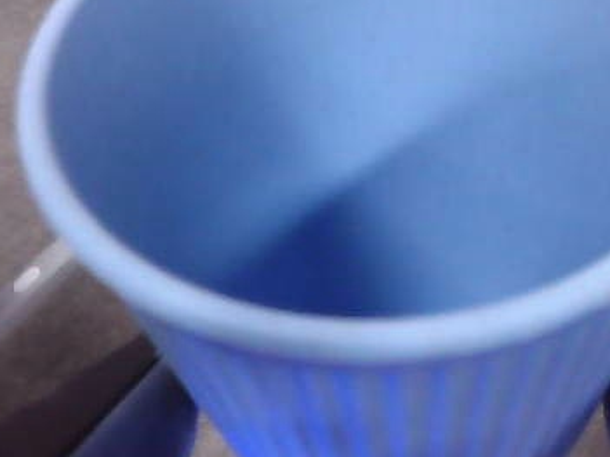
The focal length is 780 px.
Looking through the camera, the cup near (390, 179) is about 14.4 cm away.
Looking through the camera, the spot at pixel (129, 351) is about 11.2 cm away.
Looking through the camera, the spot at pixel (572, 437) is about 9.8 cm away.
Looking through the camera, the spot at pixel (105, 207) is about 9.3 cm away.
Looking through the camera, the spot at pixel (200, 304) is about 6.2 cm away.
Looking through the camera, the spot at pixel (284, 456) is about 8.9 cm away.
